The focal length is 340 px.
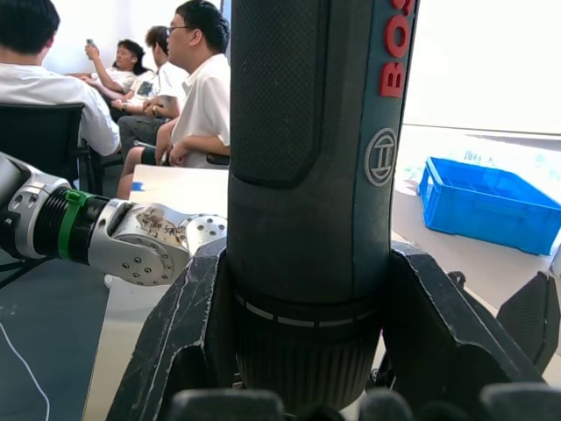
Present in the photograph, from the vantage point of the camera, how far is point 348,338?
2.93 inches

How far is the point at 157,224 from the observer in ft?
0.87

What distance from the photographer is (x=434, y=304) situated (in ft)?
0.20

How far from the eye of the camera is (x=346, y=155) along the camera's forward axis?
62 mm

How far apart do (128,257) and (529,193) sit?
70.2 cm

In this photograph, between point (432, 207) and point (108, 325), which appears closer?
point (108, 325)

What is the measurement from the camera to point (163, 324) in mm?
60

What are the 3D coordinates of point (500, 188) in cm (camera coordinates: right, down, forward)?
(47.8, -5.0, 73.4)

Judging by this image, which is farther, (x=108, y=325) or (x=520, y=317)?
(x=108, y=325)

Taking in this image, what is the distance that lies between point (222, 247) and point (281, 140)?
0.03 metres

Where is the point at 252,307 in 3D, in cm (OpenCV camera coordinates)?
(-0.6, 2.1, 7.5)

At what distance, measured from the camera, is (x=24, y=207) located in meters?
0.24

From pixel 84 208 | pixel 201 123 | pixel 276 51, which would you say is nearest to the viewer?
pixel 276 51

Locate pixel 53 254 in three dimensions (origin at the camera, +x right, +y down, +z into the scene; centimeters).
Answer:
(-16.8, 3.2, 25.2)

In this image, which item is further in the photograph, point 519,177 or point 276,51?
point 519,177

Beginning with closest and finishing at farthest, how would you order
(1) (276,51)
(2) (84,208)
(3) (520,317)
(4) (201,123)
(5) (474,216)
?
(1) (276,51) → (3) (520,317) → (2) (84,208) → (5) (474,216) → (4) (201,123)

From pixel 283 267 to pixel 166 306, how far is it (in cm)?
2.3

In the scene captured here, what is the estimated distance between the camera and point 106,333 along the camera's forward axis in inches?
10.50

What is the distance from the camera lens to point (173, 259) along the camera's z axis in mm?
266

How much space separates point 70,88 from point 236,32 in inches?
50.69

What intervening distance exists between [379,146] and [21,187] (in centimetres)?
27.5

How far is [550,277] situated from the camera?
14.2 cm

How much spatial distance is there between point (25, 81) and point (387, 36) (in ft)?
4.13
